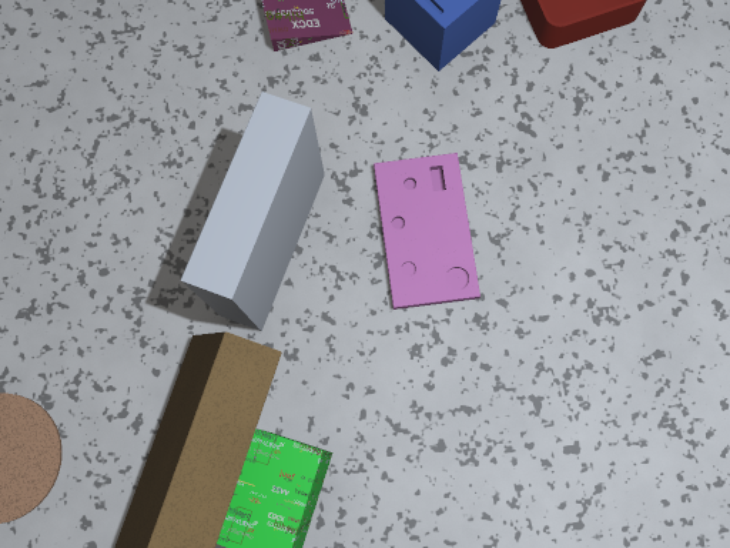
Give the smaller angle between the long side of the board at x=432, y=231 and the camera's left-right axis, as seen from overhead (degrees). 83
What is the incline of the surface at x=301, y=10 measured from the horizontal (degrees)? 17
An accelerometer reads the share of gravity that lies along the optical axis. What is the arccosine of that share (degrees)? 13
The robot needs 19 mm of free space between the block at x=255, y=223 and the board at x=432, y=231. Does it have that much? yes
